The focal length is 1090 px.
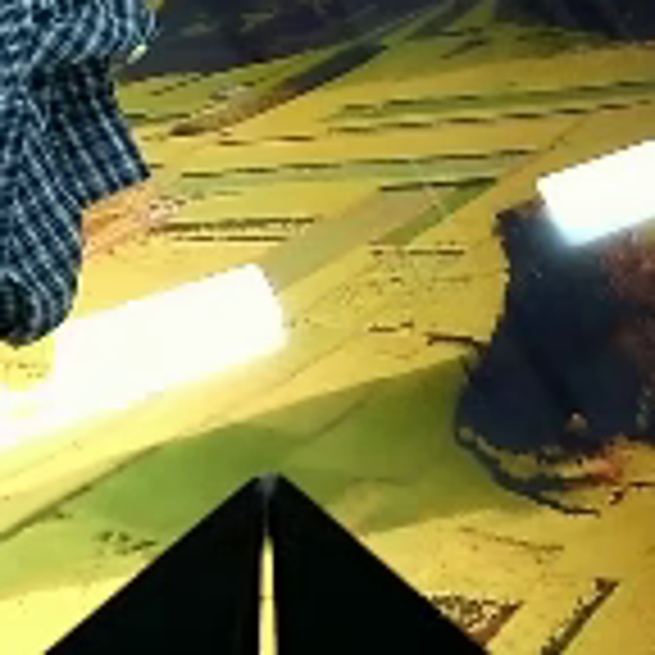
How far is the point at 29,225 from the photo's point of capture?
0.54 m

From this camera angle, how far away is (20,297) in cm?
53.8

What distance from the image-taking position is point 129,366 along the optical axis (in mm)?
565

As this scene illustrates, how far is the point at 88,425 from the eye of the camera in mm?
542

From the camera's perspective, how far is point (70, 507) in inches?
20.39

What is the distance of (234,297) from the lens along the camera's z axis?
1.987 feet

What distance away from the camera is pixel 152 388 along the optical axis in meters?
0.56

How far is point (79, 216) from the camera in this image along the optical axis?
57.4cm
